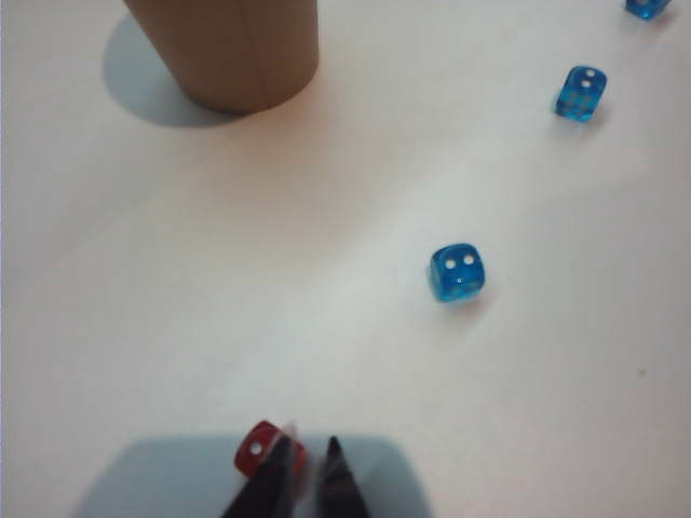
For this image, determine the depth of the blue die. Measure in centimeters. Number only. Answer: 12.3
Planning a pinch grasp on the blue die: how wide is it (centimeters)? Number only. Answer: 1.4
What's the distance to the paper cup from the camera position (centimeters)? Number only. Answer: 13.9
